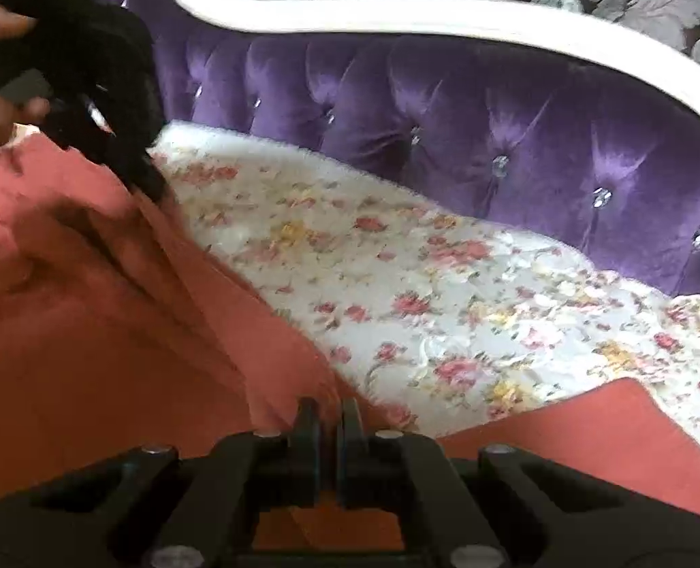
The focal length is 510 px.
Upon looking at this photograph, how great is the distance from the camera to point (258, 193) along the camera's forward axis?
1.515ft

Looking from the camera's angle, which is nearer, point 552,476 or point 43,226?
point 552,476

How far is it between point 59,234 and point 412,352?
0.260 meters

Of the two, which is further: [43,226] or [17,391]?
[43,226]

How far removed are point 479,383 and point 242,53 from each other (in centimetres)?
49.7

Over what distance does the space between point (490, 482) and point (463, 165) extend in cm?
43.2

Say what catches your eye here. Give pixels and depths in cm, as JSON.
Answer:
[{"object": "pant leg", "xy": [596, 447], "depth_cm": 21.3}, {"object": "floral bedspread", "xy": [496, 316], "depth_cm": 34.2}, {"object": "tufted purple headboard", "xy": [528, 120], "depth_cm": 43.5}]

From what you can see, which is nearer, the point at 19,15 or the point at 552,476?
the point at 552,476

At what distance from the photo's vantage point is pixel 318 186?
0.485m

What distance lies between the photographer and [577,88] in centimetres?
41.0

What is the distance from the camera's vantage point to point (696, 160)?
0.376m

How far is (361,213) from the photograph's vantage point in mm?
448

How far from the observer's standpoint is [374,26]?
0.508 metres

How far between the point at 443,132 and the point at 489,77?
0.072 meters

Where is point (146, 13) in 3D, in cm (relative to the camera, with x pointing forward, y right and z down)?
(61.5, -28.9, -39.2)

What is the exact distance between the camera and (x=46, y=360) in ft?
0.816

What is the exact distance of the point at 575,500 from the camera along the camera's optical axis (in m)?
0.072

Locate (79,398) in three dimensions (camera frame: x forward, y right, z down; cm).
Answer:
(23.2, -14.0, 6.0)
